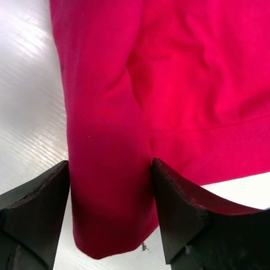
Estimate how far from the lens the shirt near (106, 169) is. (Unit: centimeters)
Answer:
12.5cm
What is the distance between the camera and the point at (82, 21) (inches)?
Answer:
5.0in
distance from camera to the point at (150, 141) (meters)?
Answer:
0.178m
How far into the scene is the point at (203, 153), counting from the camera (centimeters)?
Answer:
18.2cm
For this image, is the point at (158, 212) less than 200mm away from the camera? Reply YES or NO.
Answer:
YES
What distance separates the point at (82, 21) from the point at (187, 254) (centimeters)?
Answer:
12.8cm
